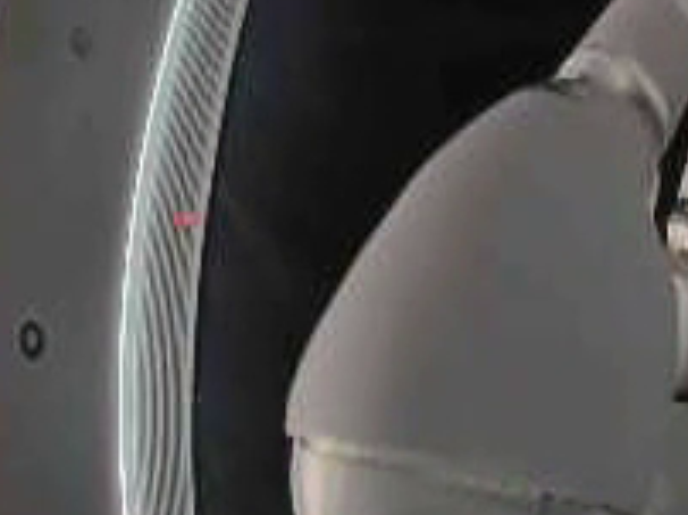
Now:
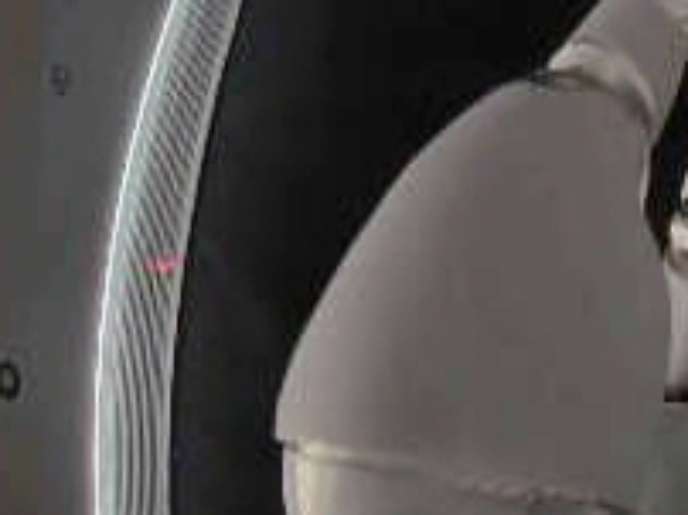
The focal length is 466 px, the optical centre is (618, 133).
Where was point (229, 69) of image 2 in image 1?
[247, 28]
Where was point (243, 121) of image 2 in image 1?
[262, 77]
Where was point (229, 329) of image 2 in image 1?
[251, 281]
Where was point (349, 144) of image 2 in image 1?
[369, 95]
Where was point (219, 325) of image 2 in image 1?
[241, 278]
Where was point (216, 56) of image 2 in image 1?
[233, 16]
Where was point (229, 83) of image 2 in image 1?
[247, 42]
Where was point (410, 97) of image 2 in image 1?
[429, 46]
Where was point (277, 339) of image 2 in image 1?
[299, 288]
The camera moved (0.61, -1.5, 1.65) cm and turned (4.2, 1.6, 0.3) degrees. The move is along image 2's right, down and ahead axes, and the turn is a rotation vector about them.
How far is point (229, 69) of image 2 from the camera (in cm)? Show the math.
Same point in image 1: (247, 28)
Lens distortion: too large to triangulate
Depth ~ 110.9 cm
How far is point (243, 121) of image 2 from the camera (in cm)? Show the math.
Same point in image 1: (262, 77)
Lens distortion: too large to triangulate
Depth ~ 98.8 cm
